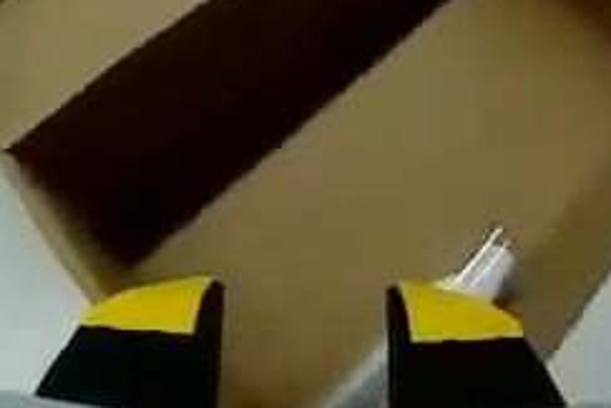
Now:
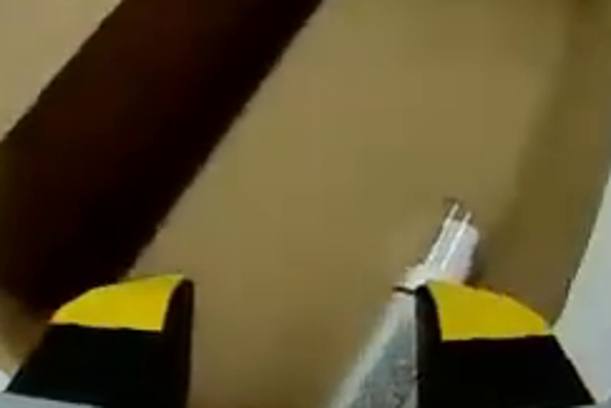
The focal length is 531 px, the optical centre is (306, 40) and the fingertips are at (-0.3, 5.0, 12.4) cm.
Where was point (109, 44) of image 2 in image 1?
[204, 24]
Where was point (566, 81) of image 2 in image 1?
out of view
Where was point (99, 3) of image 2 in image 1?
out of view
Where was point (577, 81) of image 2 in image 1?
out of view
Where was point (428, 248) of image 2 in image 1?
[465, 263]
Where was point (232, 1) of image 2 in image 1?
[334, 9]
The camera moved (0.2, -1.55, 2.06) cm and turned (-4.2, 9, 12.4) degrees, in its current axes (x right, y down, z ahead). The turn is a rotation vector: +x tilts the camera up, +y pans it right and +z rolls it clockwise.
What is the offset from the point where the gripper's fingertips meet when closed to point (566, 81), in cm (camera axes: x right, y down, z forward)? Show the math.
In image 1: out of view, so can't triangulate
Depth by eye: about 22.7 cm
Right of the camera: about 12.2 cm
Down from the camera: about 1.9 cm
Offset = (right, down, depth) - fingertips = (12.2, 1.9, 22.7) - (-0.3, 5.0, 12.4) = (12.5, -3.1, 10.3) cm
Between the fingers? no
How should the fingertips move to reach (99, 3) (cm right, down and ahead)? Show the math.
In image 1: out of view, so can't triangulate
Depth by eye: about 15.9 cm
Right of the camera: about -6.6 cm
Down from the camera: about -1.2 cm
Offset = (right, down, depth) - fingertips = (-6.6, -1.2, 15.9) - (-0.3, 5.0, 12.4) = (-6.3, -6.2, 3.5) cm
Between the fingers? no
